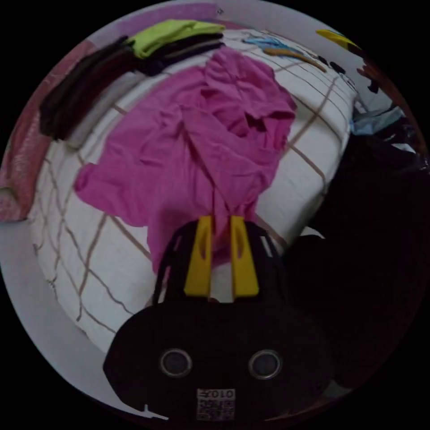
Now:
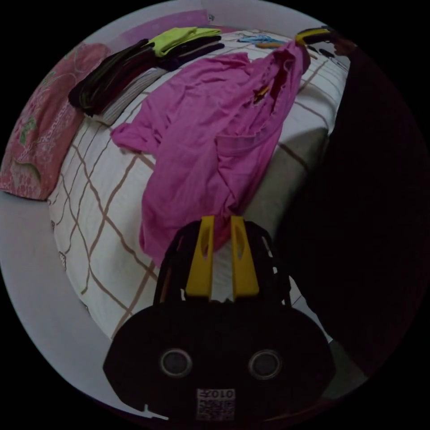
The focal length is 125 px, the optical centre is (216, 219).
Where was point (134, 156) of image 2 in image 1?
[103, 213]
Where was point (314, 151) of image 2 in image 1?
[299, 223]
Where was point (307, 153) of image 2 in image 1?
[291, 229]
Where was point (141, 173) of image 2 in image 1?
[114, 236]
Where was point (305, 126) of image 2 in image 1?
[299, 191]
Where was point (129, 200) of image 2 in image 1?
[107, 261]
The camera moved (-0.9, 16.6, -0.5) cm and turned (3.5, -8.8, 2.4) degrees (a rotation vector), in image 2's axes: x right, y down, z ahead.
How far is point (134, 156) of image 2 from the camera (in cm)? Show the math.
In image 1: (103, 213)
Lens distortion: too large to triangulate
Depth by eye ≈ 25.2 cm
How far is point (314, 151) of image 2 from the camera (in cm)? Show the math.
In image 1: (299, 223)
Lens distortion: too large to triangulate
Depth by eye ≈ 20.4 cm
